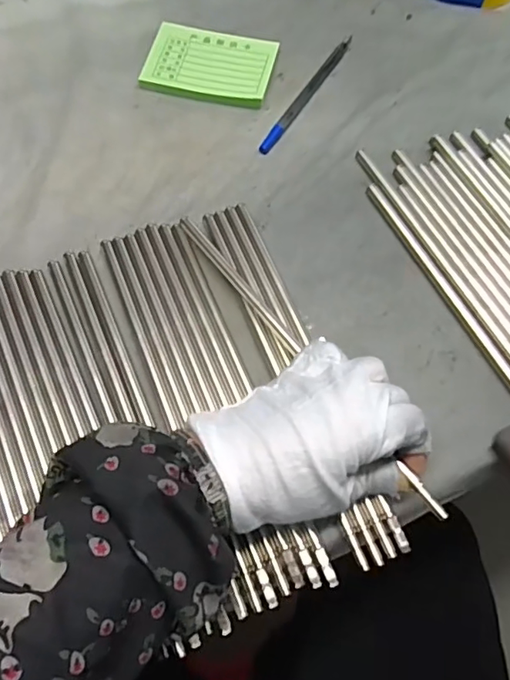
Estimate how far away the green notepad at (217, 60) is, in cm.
42.0
